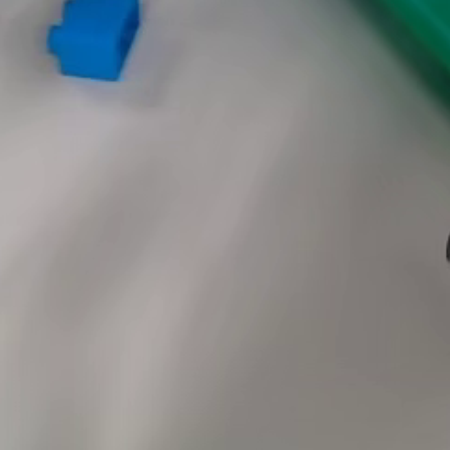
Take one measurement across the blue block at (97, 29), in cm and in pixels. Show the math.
Actual size: about 2.5 cm
Edge pixels: (55, 24), (134, 35)
Size in pixels = sqrt((134 - 55)^2 + (35 - 24)^2) = 80 px
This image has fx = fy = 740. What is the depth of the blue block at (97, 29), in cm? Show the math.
Depth = focal length * actual size / size in pixels = 740 * 2.5 / 80 = 23.1 cm
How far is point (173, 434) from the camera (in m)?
0.155
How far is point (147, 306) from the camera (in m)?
0.177
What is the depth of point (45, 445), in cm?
15.4
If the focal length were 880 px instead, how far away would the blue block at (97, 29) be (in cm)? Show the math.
Depth = focal length * actual size / size in pixels = 880 * 2.5 / 80 = 27.5 cm
